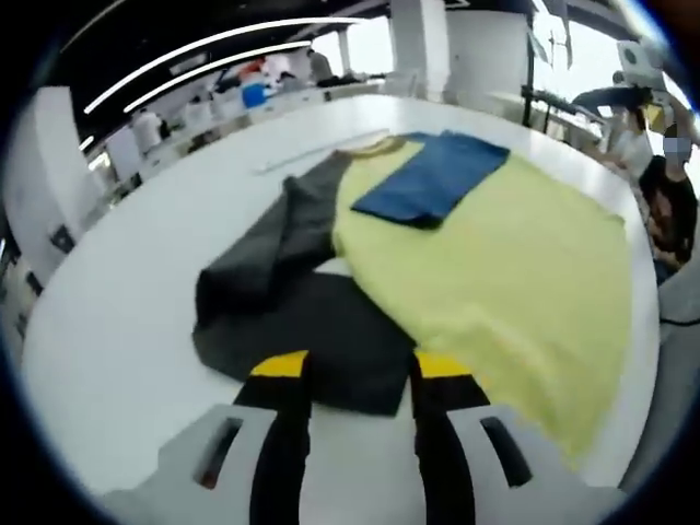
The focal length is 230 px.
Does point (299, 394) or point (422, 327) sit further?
point (422, 327)

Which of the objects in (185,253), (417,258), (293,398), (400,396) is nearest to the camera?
(293,398)

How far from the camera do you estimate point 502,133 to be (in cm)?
42.1

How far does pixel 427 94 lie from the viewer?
3030 millimetres

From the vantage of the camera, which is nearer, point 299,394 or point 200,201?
point 299,394

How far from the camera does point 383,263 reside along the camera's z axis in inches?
6.78

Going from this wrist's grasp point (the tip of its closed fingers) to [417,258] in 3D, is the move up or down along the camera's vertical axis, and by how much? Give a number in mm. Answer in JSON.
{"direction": "up", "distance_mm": 50}

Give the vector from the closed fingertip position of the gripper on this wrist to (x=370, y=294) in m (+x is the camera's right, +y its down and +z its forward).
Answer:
(0.010, -0.026, 0.029)

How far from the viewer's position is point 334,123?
53.6 centimetres

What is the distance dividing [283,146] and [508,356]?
0.508m

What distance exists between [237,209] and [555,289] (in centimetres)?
35.1

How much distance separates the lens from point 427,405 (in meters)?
0.064

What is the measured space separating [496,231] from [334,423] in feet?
0.656

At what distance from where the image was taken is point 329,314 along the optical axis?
0.479ft

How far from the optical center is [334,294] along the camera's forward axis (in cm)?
15.6

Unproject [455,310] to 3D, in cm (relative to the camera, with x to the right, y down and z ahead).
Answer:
(6.3, 3.4, 13.9)

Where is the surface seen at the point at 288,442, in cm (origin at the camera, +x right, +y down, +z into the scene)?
(-2.3, 6.1, 5.6)

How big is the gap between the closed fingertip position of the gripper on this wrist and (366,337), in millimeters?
12

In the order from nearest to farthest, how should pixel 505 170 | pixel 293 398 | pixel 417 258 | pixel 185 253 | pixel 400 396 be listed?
pixel 293 398 → pixel 400 396 → pixel 417 258 → pixel 185 253 → pixel 505 170

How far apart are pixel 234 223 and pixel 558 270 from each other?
33.8 cm

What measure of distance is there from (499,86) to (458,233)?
15.662 ft

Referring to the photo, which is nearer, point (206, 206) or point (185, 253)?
point (185, 253)

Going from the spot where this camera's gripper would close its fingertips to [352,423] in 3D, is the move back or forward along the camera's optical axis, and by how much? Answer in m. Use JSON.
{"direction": "back", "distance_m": 0.025}

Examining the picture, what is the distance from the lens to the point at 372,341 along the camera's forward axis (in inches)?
5.14

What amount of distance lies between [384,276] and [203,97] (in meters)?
6.350

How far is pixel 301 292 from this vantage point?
15.8 centimetres

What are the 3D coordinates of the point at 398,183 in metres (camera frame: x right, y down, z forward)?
(0.045, -0.083, 0.249)
